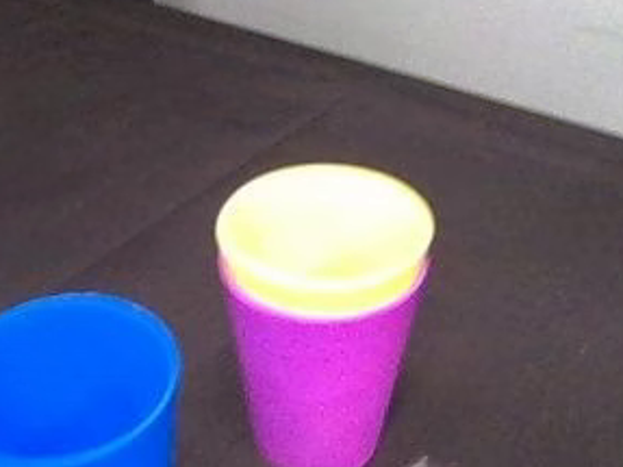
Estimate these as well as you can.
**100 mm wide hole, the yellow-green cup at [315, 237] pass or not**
yes

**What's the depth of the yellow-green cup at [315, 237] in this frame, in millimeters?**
The yellow-green cup at [315, 237] sits about 256 mm away.

